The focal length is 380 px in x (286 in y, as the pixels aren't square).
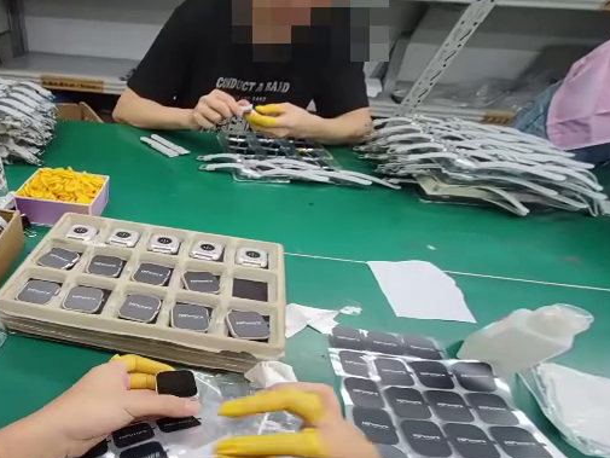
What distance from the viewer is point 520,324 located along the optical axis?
1.676ft

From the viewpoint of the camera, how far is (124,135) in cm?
94.1

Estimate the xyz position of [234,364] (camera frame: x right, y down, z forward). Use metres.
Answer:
(-0.054, 0.173, 0.378)

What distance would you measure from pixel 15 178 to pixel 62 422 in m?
0.74

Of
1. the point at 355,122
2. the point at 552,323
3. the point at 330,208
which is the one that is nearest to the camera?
the point at 552,323

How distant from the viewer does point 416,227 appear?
33.97 inches

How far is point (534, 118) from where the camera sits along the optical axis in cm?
132.3

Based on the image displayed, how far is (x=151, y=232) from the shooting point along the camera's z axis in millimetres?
493

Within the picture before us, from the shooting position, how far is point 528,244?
36.06 inches

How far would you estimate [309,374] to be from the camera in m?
0.43

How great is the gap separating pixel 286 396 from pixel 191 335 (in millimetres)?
126

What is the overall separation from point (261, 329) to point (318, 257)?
304 millimetres

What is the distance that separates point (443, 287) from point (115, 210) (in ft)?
1.76

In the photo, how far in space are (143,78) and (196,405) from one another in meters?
0.99

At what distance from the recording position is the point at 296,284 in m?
0.61

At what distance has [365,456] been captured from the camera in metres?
0.25

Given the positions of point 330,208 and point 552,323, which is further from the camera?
point 330,208

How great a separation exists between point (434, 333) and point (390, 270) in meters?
0.14

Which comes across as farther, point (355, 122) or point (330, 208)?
point (355, 122)

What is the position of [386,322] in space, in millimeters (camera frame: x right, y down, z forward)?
(103, 157, 566)

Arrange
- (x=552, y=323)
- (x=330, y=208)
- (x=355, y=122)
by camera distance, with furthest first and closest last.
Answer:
1. (x=355, y=122)
2. (x=330, y=208)
3. (x=552, y=323)

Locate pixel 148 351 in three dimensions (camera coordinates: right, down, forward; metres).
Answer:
(-0.136, 0.153, 0.349)
